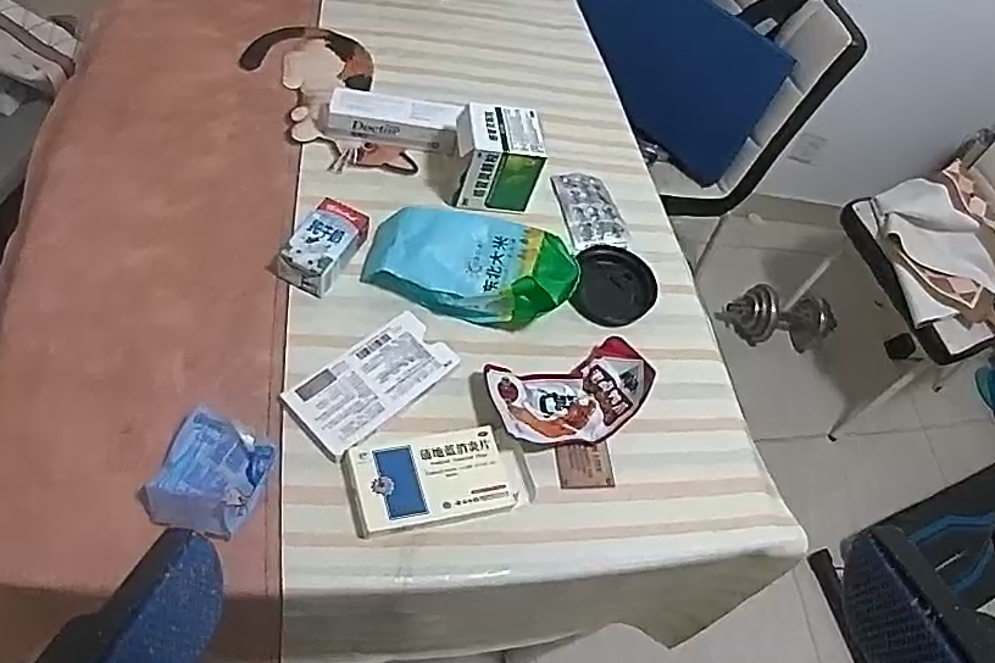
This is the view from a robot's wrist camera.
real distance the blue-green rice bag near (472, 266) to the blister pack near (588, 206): 0.205 m
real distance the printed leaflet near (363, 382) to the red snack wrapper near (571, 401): 0.184 m
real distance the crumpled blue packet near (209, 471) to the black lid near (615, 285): 0.445 m
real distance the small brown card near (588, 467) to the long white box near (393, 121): 0.437 m
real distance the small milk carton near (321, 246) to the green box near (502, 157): 0.201 m
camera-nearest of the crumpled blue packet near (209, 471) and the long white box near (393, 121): the crumpled blue packet
